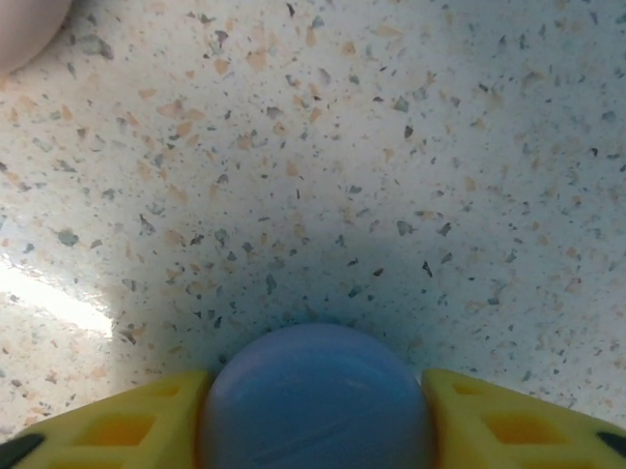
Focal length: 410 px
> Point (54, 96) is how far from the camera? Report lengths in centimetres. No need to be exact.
That's 7 cm.
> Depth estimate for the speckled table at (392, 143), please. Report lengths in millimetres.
It's 87 mm away.
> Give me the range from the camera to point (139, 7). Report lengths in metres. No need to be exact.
The camera is 0.07 m from point (139, 7).
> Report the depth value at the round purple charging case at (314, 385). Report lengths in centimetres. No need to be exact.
8 cm, roughly.
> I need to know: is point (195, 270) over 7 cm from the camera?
yes
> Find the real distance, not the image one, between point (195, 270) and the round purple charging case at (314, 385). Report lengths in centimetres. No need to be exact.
approx 3 cm
